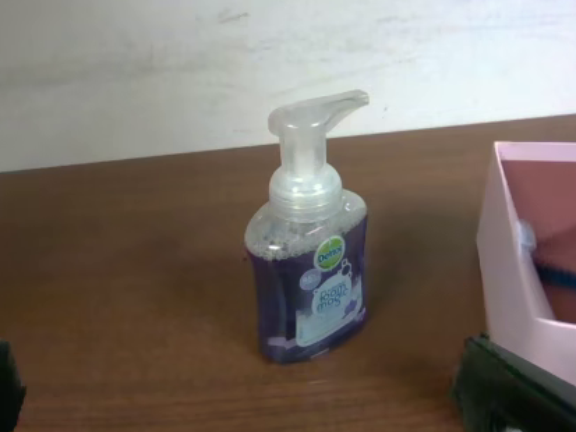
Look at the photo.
Q: Left or right of the claw is the purple soap pump bottle seen at x=306, y=227?
A: right
Q: Tell me how much farther the gripper must advance to line up with the purple soap pump bottle seen at x=306, y=227.
A: 153 millimetres
